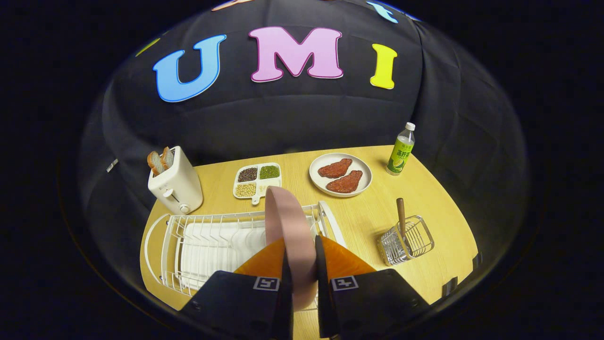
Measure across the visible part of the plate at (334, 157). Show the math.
Physical size ≈ 20.1 cm
Edge pixels: (310, 174), (372, 174)
Size in pixels = 372 - 310 = 62 px
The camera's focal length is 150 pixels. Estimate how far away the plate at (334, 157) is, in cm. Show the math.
Depth = focal length × physical size / size in pixels = 150 × 20.1 / 62 = 48.6 cm
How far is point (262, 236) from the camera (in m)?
0.325
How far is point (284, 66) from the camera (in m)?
0.393
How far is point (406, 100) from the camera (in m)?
0.604
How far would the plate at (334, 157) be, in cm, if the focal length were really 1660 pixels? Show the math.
Depth = focal length × physical size / size in pixels = 1660 × 20.1 / 62 = 538.2 cm
